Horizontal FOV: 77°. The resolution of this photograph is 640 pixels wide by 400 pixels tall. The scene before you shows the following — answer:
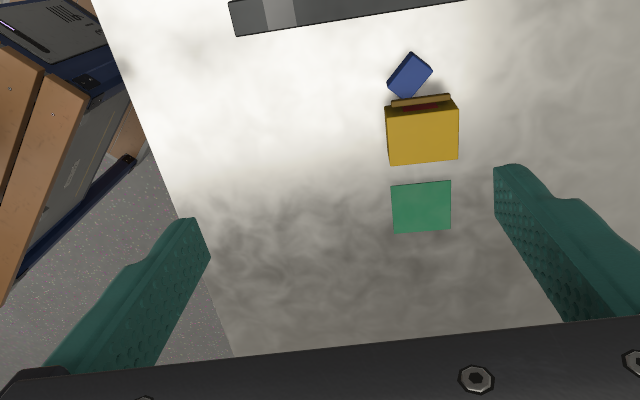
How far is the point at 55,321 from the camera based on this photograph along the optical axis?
222.6 cm

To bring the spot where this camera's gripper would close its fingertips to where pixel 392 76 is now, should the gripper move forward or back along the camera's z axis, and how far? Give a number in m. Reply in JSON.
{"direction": "forward", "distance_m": 0.367}

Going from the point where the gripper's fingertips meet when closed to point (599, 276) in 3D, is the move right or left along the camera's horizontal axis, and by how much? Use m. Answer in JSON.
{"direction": "right", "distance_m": 0.051}

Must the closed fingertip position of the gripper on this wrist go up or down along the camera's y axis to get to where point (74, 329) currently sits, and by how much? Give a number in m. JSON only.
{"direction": "down", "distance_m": 0.028}

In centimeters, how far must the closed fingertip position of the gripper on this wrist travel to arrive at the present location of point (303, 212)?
50.3

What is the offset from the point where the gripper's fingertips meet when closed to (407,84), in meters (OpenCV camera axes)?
(0.103, -0.152, 0.356)

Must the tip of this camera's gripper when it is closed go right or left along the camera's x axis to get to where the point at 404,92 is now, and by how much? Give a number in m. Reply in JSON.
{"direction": "right", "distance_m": 0.100}

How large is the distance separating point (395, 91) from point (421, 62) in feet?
0.15

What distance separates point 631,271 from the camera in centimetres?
8.2

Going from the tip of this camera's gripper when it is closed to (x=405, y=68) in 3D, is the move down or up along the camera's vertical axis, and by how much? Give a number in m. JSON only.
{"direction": "up", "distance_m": 0.169}

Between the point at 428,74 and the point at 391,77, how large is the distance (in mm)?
47

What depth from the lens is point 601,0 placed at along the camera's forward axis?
1.544 ft

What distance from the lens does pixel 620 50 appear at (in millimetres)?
497

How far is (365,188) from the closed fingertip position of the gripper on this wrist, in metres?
0.48

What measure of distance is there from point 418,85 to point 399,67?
3.4 centimetres

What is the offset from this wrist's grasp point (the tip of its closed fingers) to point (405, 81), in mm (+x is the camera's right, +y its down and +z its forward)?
(100, -155, 355)

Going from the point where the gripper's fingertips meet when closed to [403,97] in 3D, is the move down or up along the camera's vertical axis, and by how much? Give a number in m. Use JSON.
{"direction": "up", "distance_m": 0.138}

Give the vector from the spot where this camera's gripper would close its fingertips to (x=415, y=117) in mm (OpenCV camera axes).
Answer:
(113, -110, 355)

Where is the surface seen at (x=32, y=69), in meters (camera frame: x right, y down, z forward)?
(-0.445, -0.202, 0.623)

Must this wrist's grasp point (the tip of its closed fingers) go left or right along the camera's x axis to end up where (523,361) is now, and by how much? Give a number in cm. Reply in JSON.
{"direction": "right", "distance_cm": 2.0}
